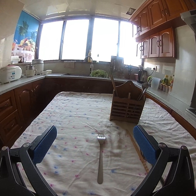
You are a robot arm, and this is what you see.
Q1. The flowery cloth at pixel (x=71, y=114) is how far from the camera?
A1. Looks like 42.7cm.

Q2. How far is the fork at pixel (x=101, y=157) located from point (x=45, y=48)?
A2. I'd say 250.0cm.

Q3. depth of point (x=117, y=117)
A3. 41.0cm.

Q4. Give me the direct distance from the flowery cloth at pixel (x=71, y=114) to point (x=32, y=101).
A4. I get 98.4cm.

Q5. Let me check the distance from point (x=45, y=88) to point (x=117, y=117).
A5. Roughly 141.6cm.

